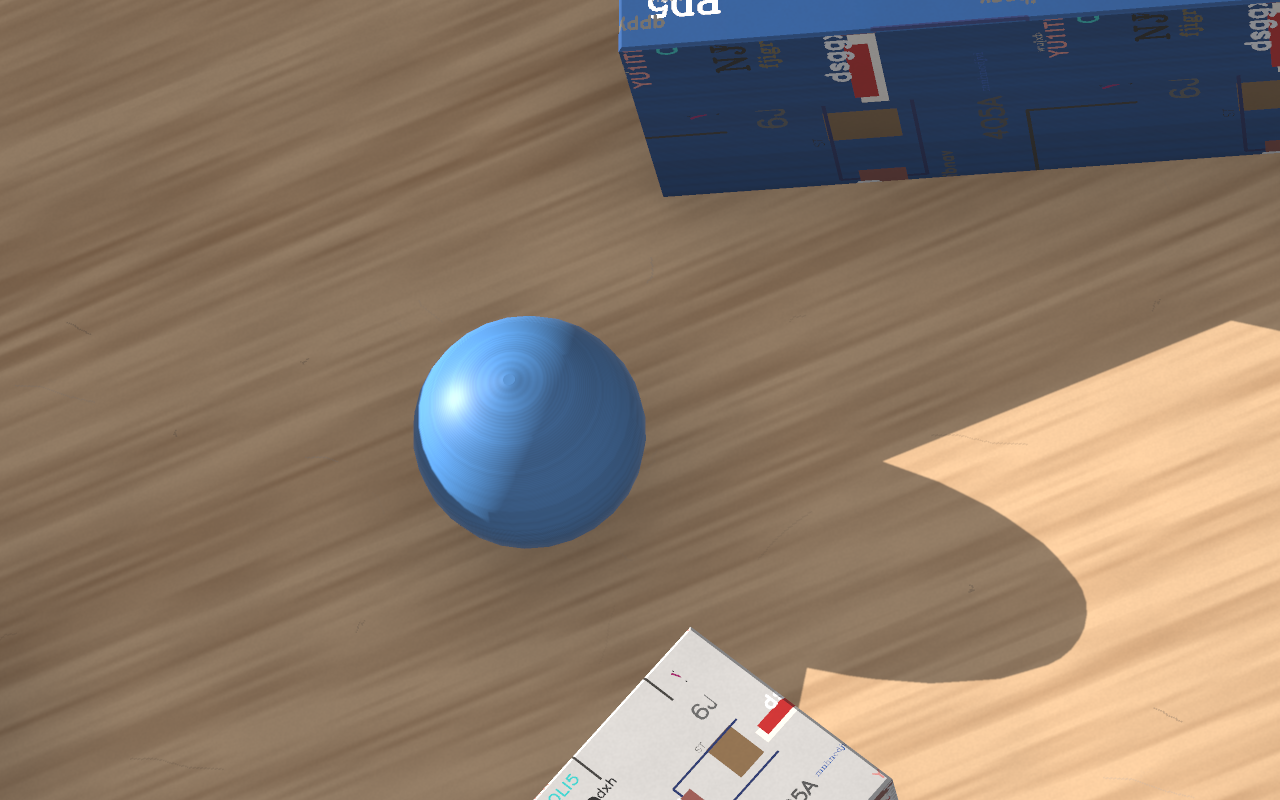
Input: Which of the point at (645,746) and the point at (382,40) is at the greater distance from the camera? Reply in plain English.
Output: Depth comparison of the point at (645,746) and the point at (382,40): the farther is the point at (382,40).
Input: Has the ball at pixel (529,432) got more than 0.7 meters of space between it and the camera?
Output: yes
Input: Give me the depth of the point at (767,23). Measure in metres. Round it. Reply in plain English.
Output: The distance between the lens and the point at (767,23) is 1.3 meters.
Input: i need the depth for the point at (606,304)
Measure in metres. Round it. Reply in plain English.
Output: The point at (606,304) lies at roughly 1.3 meters from the camera.
